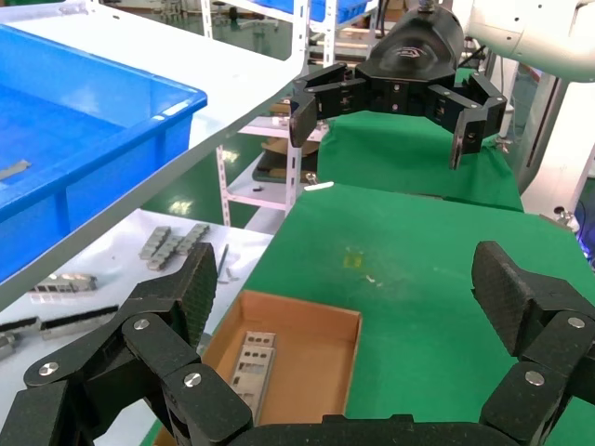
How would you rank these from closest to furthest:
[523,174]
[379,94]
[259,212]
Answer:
[379,94]
[523,174]
[259,212]

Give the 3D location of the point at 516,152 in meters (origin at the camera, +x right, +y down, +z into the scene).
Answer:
(1.109, -0.355, 1.996)

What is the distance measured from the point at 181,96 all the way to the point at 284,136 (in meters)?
1.189

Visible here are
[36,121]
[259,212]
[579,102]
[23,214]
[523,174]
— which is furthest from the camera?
[259,212]

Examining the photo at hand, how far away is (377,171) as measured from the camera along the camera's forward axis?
144.5 cm

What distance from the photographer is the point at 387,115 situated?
143.9 centimetres

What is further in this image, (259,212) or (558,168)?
(259,212)

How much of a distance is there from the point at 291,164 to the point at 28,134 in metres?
0.544

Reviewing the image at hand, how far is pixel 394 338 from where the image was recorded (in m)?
0.590

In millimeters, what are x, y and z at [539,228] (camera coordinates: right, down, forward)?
(520, 11, 841)

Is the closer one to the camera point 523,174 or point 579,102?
point 579,102

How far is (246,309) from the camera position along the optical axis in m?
0.606

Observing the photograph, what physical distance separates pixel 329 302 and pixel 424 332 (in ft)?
0.503

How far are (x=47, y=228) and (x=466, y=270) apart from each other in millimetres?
652

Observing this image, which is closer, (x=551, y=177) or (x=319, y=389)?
(x=319, y=389)

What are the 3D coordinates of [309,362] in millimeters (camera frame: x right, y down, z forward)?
(16, 191, 550)

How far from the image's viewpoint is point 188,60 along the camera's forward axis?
30.19 inches

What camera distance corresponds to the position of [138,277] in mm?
862

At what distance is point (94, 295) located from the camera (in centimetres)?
81.0

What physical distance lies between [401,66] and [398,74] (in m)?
0.012

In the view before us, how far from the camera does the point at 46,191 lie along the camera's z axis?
0.272m

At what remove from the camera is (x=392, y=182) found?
4.748ft

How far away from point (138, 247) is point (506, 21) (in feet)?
2.739
